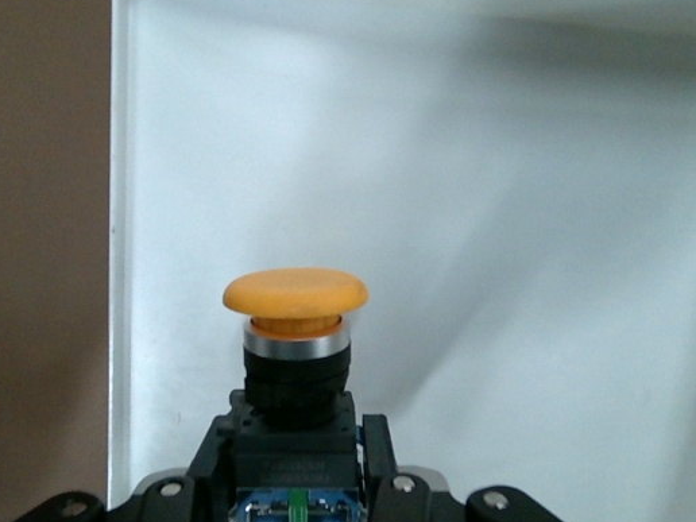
How far from the camera would you say the spot at (518, 225) is in inches? No need to be exact. Format: JSON
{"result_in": 8}
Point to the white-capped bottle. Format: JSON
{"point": null}
Need depth of the spot at (261, 424) from the camera. I need it in inches. No need to be exact. Format: JSON
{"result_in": 6}
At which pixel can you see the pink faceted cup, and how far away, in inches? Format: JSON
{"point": null, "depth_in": null}
Point to a yellow-capped black push-button. Format: JSON
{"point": [293, 372]}
